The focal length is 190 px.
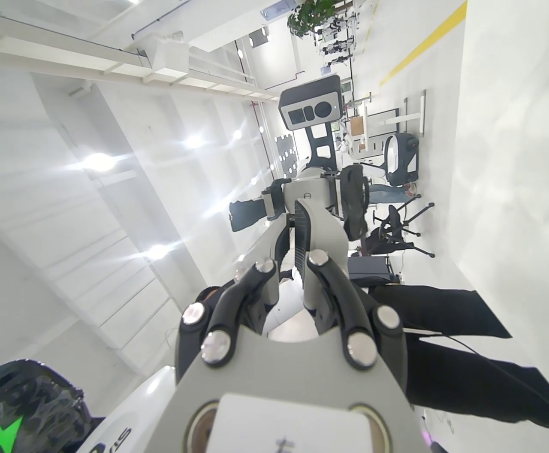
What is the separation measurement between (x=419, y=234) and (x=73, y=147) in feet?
19.585

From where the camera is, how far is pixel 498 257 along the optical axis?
288 millimetres

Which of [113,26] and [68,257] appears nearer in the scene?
[68,257]

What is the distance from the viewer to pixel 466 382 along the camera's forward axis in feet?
1.801

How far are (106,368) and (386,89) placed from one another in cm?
735.3

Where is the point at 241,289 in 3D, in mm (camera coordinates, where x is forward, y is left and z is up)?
(78, 20, -32)

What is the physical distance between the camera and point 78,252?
3386 mm

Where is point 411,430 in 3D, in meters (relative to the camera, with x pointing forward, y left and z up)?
(0.045, -0.029, -0.052)

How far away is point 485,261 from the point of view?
31.9 cm

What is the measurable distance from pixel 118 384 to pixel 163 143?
4.930 m

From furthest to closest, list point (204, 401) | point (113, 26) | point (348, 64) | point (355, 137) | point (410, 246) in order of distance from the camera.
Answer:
point (348, 64), point (113, 26), point (355, 137), point (410, 246), point (204, 401)

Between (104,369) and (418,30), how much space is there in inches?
275.59

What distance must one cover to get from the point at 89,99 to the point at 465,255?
577.7cm

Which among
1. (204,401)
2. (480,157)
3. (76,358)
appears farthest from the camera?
(76,358)

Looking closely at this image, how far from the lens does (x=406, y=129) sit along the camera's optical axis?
8.963ft

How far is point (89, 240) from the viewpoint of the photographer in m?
3.514

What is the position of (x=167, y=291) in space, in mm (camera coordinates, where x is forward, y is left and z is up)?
(4288, 2782, -1782)

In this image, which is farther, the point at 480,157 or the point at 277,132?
the point at 277,132

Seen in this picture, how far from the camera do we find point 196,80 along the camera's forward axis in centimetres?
485.1

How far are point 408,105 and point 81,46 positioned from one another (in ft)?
18.048

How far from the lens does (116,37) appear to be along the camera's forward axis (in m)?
4.025

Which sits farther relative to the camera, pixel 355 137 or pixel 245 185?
pixel 245 185

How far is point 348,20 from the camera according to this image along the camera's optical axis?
4.802 metres
